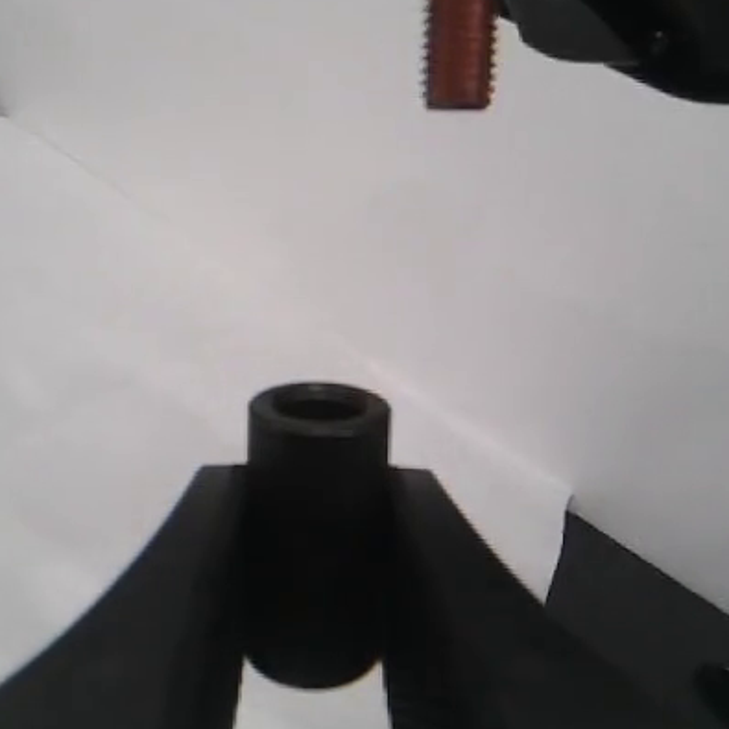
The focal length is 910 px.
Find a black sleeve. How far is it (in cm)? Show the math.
Position in the image: (320, 530)
Edge pixels: (318, 382), (318, 687)
Apparent size = 687 − 382 = 305 px
Real size ≈ 3.5 cm
Depth = focal length × real size / apparent size = 910 × 3.5 / 305 = 10.4 cm
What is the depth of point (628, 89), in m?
0.612
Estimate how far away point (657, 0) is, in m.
0.142
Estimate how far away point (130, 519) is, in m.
0.458
